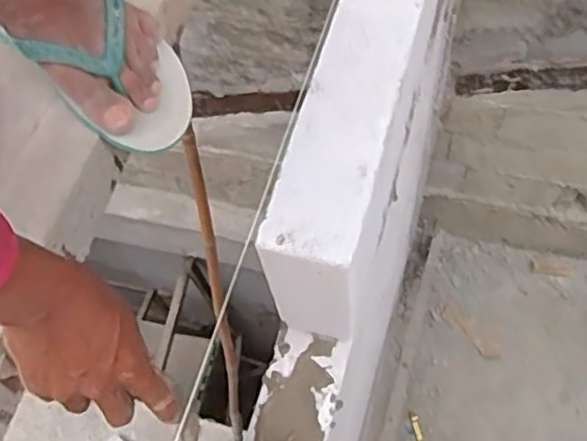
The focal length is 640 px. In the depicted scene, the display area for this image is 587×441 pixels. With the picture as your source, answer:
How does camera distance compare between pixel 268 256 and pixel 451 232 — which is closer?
pixel 268 256

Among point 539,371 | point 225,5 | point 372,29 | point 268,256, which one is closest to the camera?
point 268,256

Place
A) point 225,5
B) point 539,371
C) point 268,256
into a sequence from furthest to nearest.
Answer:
point 539,371 → point 225,5 → point 268,256

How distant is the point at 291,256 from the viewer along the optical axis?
0.473m

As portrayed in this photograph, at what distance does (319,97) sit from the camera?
518mm

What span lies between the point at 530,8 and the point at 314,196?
1293 millimetres

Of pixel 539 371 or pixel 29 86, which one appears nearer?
pixel 29 86

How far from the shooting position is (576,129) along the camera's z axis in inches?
74.26

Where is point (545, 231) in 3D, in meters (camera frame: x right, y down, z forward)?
(0.973, 0.040, 2.399)

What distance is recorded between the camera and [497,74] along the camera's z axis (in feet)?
5.795

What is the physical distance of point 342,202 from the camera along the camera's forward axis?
47.8 cm

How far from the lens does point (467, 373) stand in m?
2.386

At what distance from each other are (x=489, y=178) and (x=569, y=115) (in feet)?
1.423

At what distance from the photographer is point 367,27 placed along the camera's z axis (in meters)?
0.550

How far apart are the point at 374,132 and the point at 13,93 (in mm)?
337

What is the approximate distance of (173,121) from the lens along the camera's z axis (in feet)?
1.948

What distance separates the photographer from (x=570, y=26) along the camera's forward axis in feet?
5.058

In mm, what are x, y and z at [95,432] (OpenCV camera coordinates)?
(-726, 781, 2443)

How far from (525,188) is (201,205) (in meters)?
1.329

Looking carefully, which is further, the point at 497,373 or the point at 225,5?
the point at 497,373

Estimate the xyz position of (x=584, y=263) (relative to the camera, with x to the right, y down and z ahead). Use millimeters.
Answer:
(1169, 171, 2487)

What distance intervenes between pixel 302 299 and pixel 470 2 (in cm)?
126.1

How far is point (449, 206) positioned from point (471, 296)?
0.400 metres
